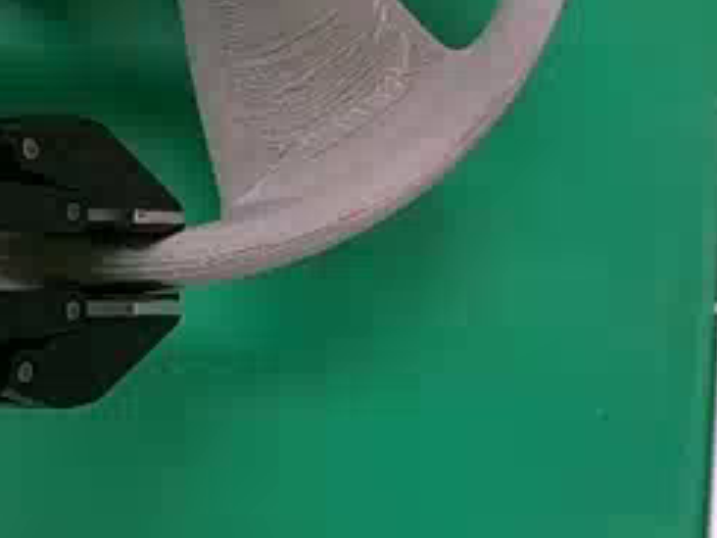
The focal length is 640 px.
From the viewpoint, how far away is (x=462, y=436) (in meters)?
0.316

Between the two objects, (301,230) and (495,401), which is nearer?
(301,230)

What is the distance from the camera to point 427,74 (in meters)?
0.185

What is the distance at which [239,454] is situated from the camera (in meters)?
0.269

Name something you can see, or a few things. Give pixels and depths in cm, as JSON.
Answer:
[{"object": "wheel", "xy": [295, 227], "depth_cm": 15.3}]

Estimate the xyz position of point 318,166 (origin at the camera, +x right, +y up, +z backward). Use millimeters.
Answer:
(-10, 28, -172)

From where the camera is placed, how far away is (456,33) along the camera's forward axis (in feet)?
1.088

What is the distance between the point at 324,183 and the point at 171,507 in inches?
6.22

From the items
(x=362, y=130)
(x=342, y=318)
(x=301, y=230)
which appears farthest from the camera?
(x=342, y=318)

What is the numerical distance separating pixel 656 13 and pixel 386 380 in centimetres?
32.7

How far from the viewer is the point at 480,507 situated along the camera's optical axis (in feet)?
1.033

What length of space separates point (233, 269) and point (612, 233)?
29.7cm

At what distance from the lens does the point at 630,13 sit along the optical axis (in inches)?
16.17

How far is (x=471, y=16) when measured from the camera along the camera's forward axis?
337mm

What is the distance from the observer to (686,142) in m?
0.419

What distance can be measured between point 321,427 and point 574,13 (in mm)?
299

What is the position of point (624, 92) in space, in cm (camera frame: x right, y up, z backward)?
(17.5, 11.7, -39.9)

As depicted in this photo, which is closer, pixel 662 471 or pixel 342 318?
pixel 342 318
